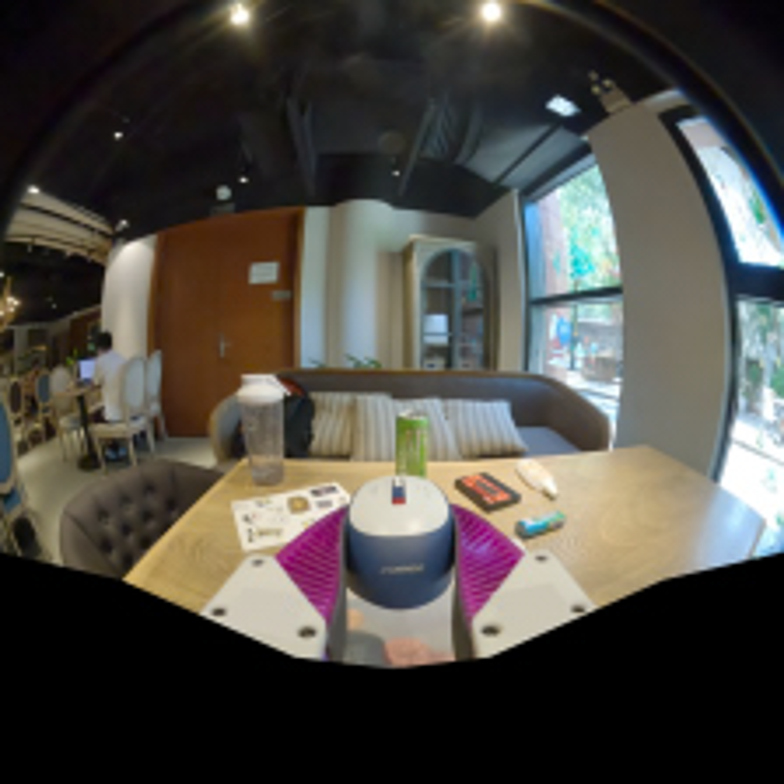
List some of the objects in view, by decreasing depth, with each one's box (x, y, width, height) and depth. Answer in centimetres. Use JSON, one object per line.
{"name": "glass door cabinet", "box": [406, 238, 91, 133], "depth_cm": 273.2}
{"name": "brown leather sofa", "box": [210, 368, 402, 101], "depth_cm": 153.5}
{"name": "striped pillow", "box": [308, 392, 80, 66], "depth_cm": 151.4}
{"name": "black backpack", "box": [231, 396, 84, 62], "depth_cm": 142.0}
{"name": "striped pillow", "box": [350, 399, 112, 63], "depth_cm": 138.3}
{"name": "striped pillow", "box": [444, 399, 84, 59], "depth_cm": 136.9}
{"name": "white plastic object", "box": [514, 458, 42, 39], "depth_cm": 58.3}
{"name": "green can", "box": [396, 410, 34, 66], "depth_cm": 52.9}
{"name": "black and red box", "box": [455, 472, 67, 39], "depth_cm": 52.8}
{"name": "clear plastic bottle", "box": [238, 374, 49, 112], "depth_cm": 52.1}
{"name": "white sticker sheet", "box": [231, 483, 119, 70], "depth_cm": 43.0}
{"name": "blue cylindrical object", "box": [514, 511, 50, 28], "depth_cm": 39.6}
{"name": "white plastic object", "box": [200, 556, 126, 106], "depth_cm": 7.0}
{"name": "white plastic object", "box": [469, 550, 126, 108], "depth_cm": 6.9}

